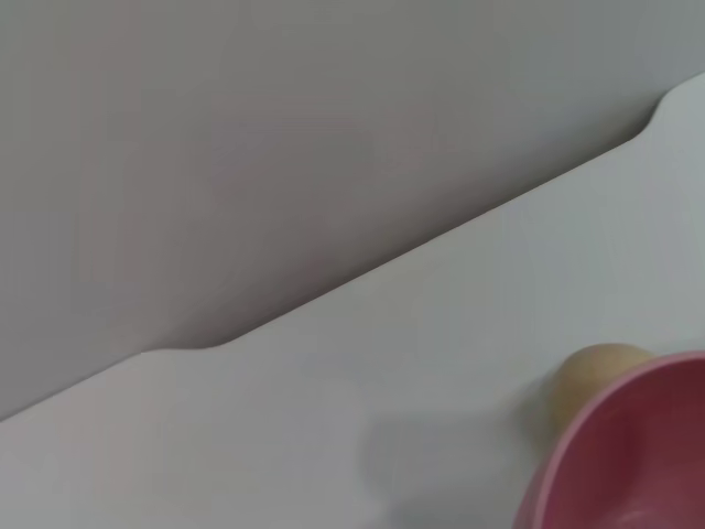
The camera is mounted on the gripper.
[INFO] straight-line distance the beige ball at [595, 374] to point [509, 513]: 7.9 centimetres
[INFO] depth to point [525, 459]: 34.0 centimetres
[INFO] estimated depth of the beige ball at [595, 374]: 31.3 centimetres
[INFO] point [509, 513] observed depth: 32.6 centimetres
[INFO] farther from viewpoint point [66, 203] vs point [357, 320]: Point [357, 320]
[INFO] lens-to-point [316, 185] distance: 39.2 centimetres
